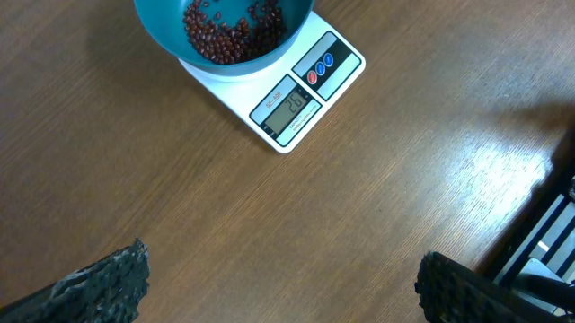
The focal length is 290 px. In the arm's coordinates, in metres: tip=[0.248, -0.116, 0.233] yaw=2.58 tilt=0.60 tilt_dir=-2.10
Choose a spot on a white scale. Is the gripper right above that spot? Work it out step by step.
White scale: pixel (280, 98)
Where the gripper would land: (290, 222)
Offset right in the image ≈ -0.012 m
Offset up in the image ≈ 0.140 m
Image right, in the arm's axes = (cos(yaw), sin(yaw)) = (cos(2.58), sin(2.58)) = (-0.846, 0.533)
Image up, in the arm's axes = (-sin(yaw), cos(yaw)) = (-0.533, -0.846)
Move = offset right × image right + offset up × image up = -0.012 × (-0.846, 0.533) + 0.140 × (-0.533, -0.846) = (-0.064, -0.125) m
New position = tip + move = (0.248, -0.116) + (-0.064, -0.125) = (0.184, -0.241) m
Length of the move = √((-0.064)² + (-0.125)²) = 0.140 m
Lined up (within 0.02 m)? 0.140 ≥ 0.02, so no
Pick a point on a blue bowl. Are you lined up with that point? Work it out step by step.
Blue bowl: pixel (160, 13)
Where the gripper would land: (290, 222)
Offset right in the image ≈ -0.132 m
Offset up in the image ≈ 0.208 m
Image right, in the arm's axes = (cos(yaw), sin(yaw)) = (cos(2.58), sin(2.58)) = (-0.846, 0.533)
Image up, in the arm's axes = (-sin(yaw), cos(yaw)) = (-0.533, -0.846)
Move = offset right × image right + offset up × image up = -0.132 × (-0.846, 0.533) + 0.208 × (-0.533, -0.846) = (0.001, -0.246) m
New position = tip + move = (0.248, -0.116) + (0.001, -0.246) = (0.249, -0.362) m
Length of the move = √(0.001² + (-0.246)²) = 0.246 m
Lined up (within 0.02 m)? 0.246 ≥ 0.02, so no
